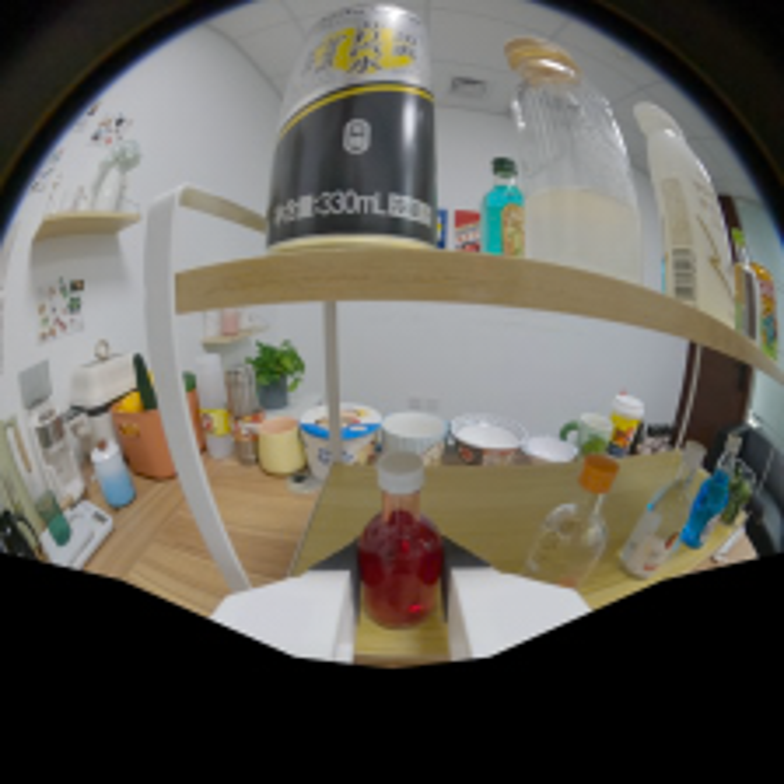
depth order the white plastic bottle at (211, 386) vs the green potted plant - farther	The green potted plant.
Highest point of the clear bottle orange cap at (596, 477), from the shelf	97 mm.
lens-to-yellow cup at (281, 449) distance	513 mm.
